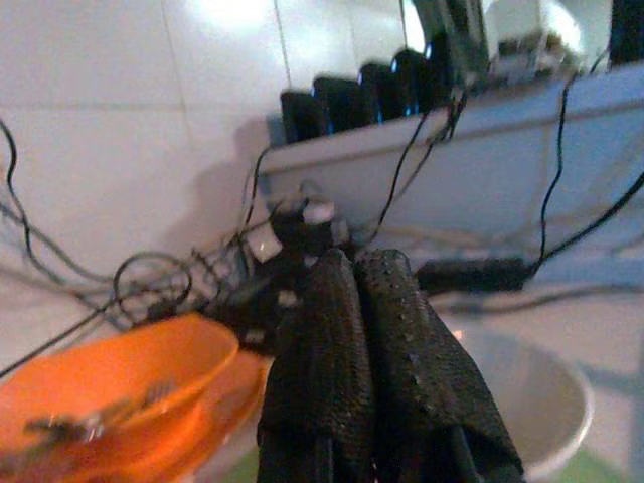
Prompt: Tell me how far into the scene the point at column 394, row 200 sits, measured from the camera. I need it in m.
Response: 0.609m.

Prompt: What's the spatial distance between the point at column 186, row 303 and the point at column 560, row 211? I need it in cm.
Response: 46.8cm.

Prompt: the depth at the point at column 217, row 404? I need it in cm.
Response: 34.2cm.

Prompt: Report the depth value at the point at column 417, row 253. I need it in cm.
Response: 60.0cm.

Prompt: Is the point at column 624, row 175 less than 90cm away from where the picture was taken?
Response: Yes.

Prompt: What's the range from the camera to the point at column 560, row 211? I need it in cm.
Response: 46.2cm.

